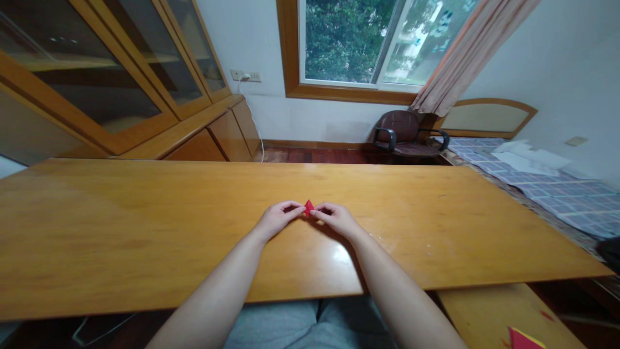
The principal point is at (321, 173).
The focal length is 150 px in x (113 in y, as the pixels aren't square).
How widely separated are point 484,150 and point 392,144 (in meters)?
0.945

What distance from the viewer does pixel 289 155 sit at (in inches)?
71.74

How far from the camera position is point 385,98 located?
5.075ft

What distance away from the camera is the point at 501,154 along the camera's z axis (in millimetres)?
1390

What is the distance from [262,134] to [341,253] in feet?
5.893

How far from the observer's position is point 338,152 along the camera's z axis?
1.992m

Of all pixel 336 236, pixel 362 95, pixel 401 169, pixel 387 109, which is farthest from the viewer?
pixel 387 109

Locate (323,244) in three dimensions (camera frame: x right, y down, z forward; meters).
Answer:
(0.004, 0.226, 0.364)

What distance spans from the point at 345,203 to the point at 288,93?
5.176 ft

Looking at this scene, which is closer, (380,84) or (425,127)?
(380,84)

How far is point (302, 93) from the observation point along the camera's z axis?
4.793 feet

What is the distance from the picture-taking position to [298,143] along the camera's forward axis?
1909 mm

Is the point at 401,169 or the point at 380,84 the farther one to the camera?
the point at 380,84

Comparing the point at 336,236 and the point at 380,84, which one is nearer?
the point at 336,236

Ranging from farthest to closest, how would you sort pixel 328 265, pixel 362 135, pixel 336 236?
1. pixel 362 135
2. pixel 336 236
3. pixel 328 265

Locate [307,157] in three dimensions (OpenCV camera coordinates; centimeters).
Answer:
(-17.9, -26.2, 183.0)

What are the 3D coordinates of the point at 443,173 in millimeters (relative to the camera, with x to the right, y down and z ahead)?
(512, -4, 643)

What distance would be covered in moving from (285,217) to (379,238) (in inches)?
9.95

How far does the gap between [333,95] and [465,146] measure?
1.485 m

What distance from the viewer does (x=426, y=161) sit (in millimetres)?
1949

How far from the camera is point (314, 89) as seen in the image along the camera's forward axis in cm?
143.6

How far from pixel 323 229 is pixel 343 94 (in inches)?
65.80

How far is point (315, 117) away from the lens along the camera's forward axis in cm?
169.6
